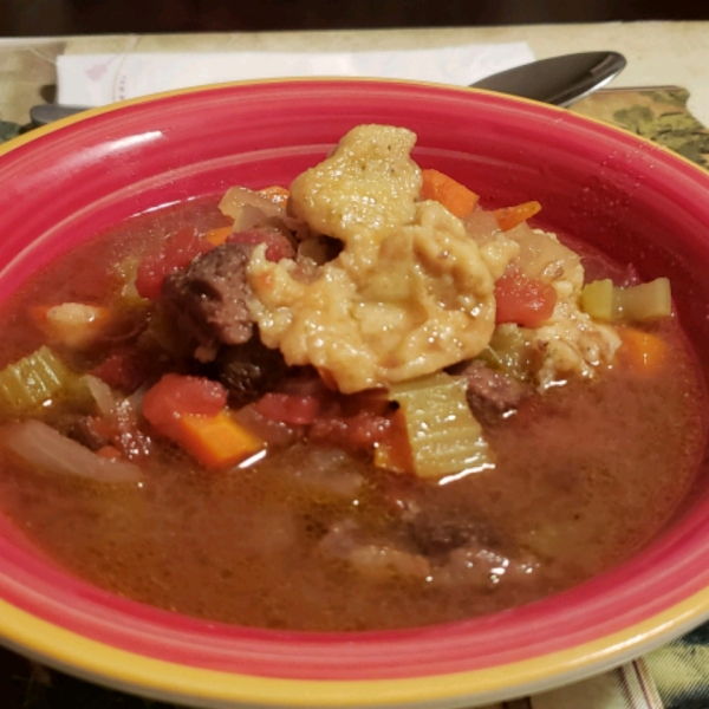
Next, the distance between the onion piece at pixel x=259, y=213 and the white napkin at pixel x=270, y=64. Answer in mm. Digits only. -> 140
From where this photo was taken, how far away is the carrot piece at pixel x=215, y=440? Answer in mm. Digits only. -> 252
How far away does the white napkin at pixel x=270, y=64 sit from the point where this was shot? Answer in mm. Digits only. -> 407
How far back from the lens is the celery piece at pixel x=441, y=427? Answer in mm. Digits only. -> 253
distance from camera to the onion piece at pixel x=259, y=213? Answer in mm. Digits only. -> 283
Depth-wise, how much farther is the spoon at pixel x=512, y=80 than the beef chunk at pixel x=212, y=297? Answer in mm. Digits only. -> 132
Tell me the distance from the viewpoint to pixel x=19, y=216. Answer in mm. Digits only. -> 292
